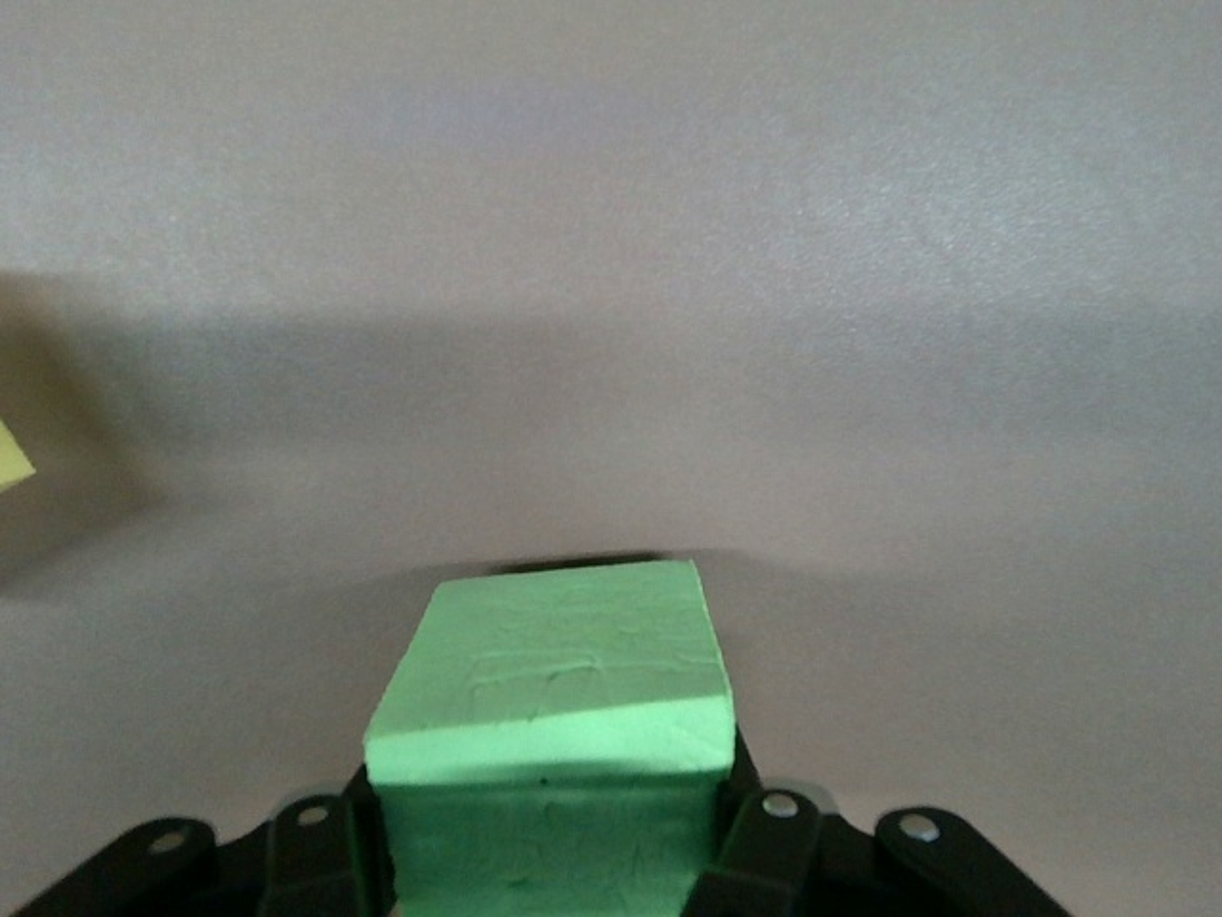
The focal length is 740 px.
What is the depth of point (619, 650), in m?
0.134
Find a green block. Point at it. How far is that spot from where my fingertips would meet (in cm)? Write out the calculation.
Where the fingertips would meet: at (566, 730), depth ≈ 16.4 cm
Green block: at (548, 740), depth ≈ 11.6 cm
Forward = object depth - fingertip depth = 11.6 - 16.4 = -4.8 cm
Right of the fingertips ≈ 0.0 cm
Down from the fingertips ≈ -1.6 cm
Straight-line distance = √(forward² + right² + down²) = √((-4.8)² + 0.0² + (-1.6)²) = 5.1 cm
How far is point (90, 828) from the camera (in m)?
0.200
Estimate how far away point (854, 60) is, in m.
0.161
